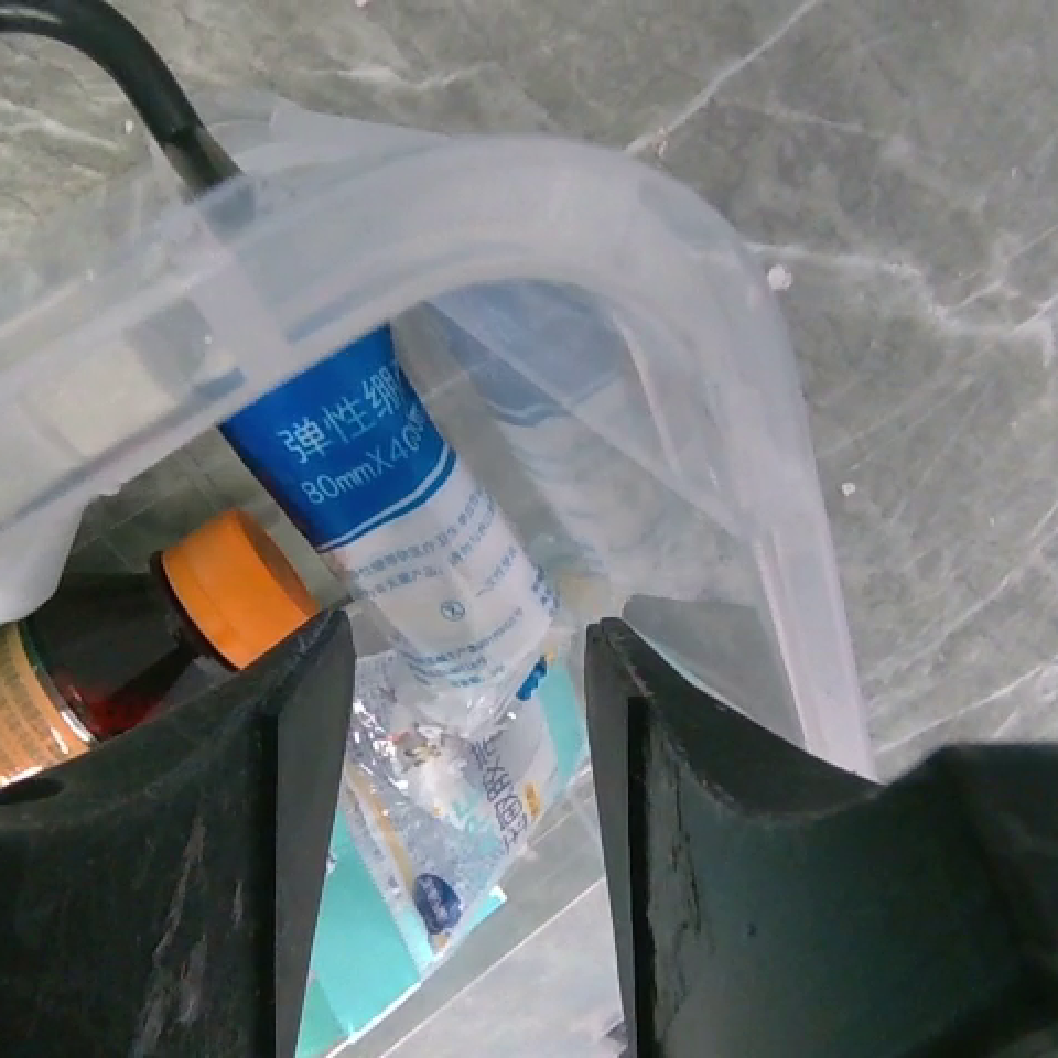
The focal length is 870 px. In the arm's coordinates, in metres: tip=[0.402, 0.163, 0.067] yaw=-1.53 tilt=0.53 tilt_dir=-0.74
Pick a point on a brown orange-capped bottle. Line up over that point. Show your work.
Brown orange-capped bottle: at (122, 649)
Spot straight below the gripper: (447, 563)
Offset right in the picture ~ -0.059 m
Offset up in the picture ~ -0.006 m
Picture right, in the arm's axes = (cos(yaw), sin(yaw)) = (cos(-1.53), sin(-1.53)) = (0.041, -0.999)
Picture up, in the arm's axes = (-sin(yaw), cos(yaw)) = (0.999, 0.041)
Move = offset right * picture right + offset up * picture up = -0.059 * (0.041, -0.999) + (-0.006) * (0.999, 0.041) = (-0.008, 0.059) m
New position = tip + move = (0.402, 0.163) + (-0.008, 0.059) = (0.394, 0.222) m
Distance to move = sqrt((-0.008)**2 + 0.059**2) = 0.060 m
Lined up already (within 0.02 m)? 0.060 >= 0.02, so no
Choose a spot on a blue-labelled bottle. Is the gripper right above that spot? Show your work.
Blue-labelled bottle: at (342, 441)
Spot straight below the gripper: (447, 563)
Offset right in the picture ~ -0.018 m
Offset up in the picture ~ 0.028 m
Picture right, in the arm's axes = (cos(yaw), sin(yaw)) = (cos(-1.53), sin(-1.53)) = (0.041, -0.999)
Picture up, in the arm's axes = (-sin(yaw), cos(yaw)) = (0.999, 0.041)
Move = offset right * picture right + offset up * picture up = -0.018 * (0.041, -0.999) + 0.028 * (0.999, 0.041) = (0.027, 0.019) m
New position = tip + move = (0.402, 0.163) + (0.027, 0.019) = (0.429, 0.182) m
Distance to move = sqrt(0.027**2 + 0.019**2) = 0.033 m
Lined up (within 0.02 m)? 0.033 >= 0.02, so no
